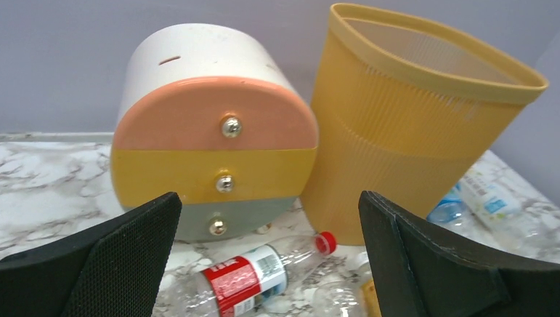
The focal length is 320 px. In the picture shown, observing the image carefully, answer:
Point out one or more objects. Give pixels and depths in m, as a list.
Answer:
- red-labelled bottle (253,278): 0.355 m

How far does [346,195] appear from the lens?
16.82 inches

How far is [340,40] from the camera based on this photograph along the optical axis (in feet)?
1.239

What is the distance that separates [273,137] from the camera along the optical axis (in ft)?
1.132

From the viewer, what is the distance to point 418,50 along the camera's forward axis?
20.66 inches

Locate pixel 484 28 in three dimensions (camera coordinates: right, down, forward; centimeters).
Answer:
(44.5, -28.1, 67.1)

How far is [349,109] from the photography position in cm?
37.5

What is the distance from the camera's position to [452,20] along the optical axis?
636 mm

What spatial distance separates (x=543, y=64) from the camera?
0.772 meters

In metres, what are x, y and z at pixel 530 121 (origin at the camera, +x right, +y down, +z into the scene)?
(0.651, -0.097, 0.800)

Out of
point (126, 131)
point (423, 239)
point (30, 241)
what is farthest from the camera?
point (30, 241)

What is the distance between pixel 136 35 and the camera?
1.639ft

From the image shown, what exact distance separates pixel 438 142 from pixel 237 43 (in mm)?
265

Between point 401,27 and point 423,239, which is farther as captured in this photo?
point 401,27

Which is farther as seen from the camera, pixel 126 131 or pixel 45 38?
pixel 45 38

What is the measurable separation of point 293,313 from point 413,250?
348 mm

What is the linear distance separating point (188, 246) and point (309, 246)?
0.554ft

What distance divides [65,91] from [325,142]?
44.1cm
